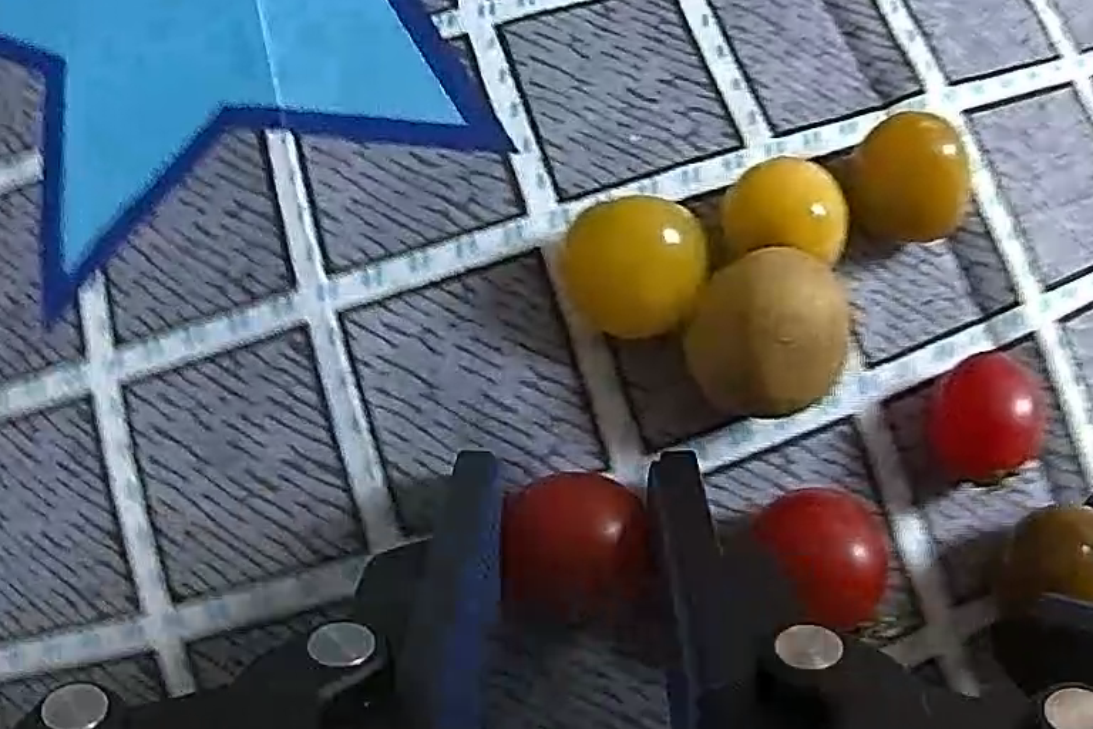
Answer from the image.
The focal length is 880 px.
Which horizontal direction in the frame leads the yellow fruit at pixel (636, 259) to the small red tomato at pixel (826, 536)?
right
with the yellow fruit at pixel (636, 259) as reference, is the small red tomato at pixel (826, 536) up or down in the image
down
Assess: is the yellow fruit at pixel (636, 259) narrow enough for a finger spread of 1 centimetre?
no
